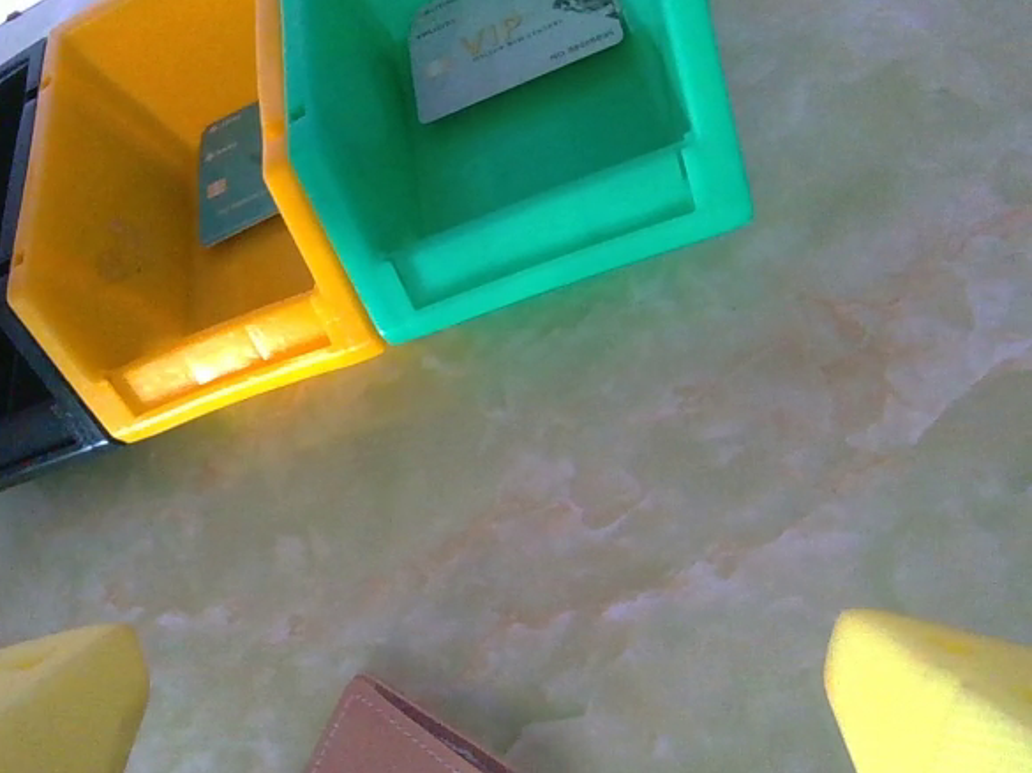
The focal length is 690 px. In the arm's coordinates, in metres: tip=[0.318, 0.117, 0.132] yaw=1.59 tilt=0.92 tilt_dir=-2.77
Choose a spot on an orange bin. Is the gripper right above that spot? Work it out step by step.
Orange bin: at (140, 106)
Going straight down, the gripper lands at: (660, 661)
Offset right in the image ≈ -0.199 m
Offset up in the image ≈ 0.245 m
Image right, in the arm's axes = (cos(yaw), sin(yaw)) = (cos(1.59), sin(1.59)) = (-0.019, 1.000)
Image up, in the arm's axes = (-sin(yaw), cos(yaw)) = (-1.000, -0.019)
Move = offset right · image right + offset up · image up = -0.199 · (-0.019, 1.000) + 0.245 · (-1.000, -0.019) = (-0.241, -0.204) m
Goal = tip + move = (0.318, 0.117) + (-0.241, -0.204) = (0.077, -0.087) m
Length of the move = √((-0.241)² + (-0.204)²) = 0.316 m
Lined up (within 0.02 m)? 0.316 ≥ 0.02, so no
